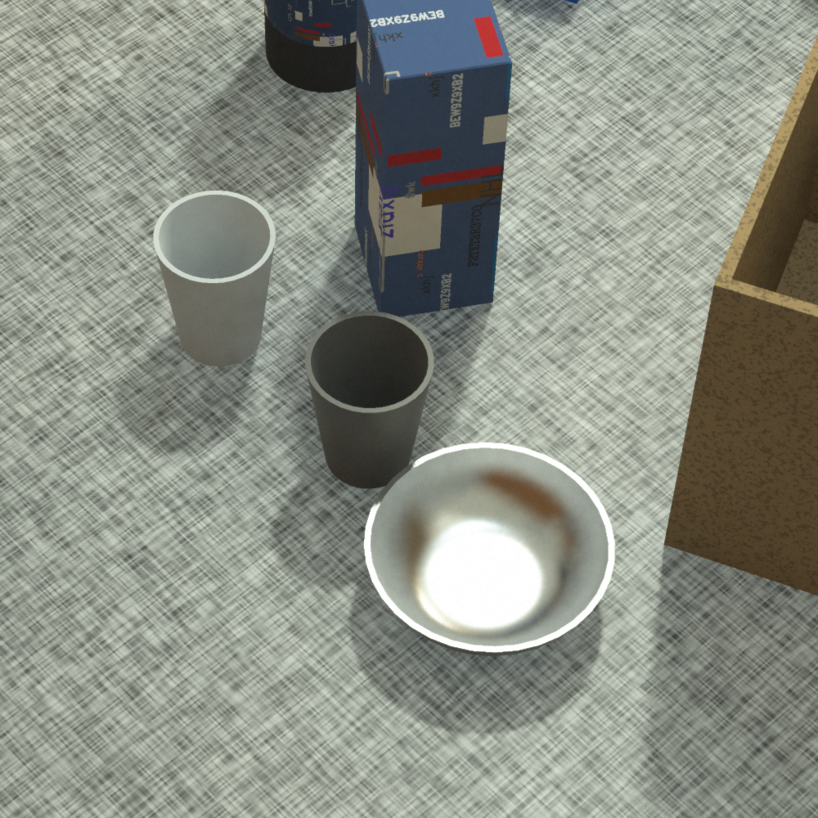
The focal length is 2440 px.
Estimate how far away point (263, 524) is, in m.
1.326
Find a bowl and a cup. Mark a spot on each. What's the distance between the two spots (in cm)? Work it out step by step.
Bowl: pixel (489, 549), depth ~ 131.5 cm
Cup: pixel (368, 378), depth ~ 134.2 cm
Difference in the image plane ~ 11.3 cm
Depth difference = 134.2 - 131.5 = 2.7 cm
Straight-line distance = sqrt(difference in the image plane**2 + depth difference**2) = sqrt(11.3**2 + 2.7**2) = 11.6 cm
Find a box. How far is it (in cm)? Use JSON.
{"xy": [429, 150], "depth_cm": 130.6}
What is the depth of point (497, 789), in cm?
123.3
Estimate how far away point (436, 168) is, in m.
1.319
